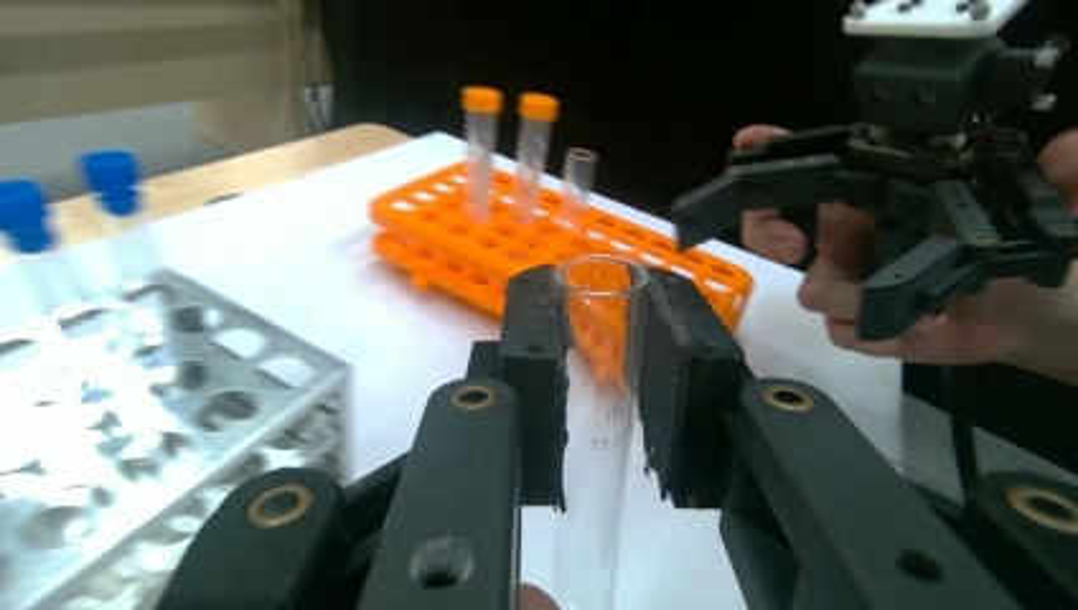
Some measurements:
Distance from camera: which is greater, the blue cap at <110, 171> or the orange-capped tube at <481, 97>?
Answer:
the orange-capped tube
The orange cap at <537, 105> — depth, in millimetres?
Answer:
about 336 millimetres
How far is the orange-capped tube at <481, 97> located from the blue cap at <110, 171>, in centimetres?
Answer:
about 19.7 centimetres
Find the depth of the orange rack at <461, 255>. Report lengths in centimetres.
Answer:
about 34.3 centimetres
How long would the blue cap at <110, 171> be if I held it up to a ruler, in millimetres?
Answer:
about 21 millimetres
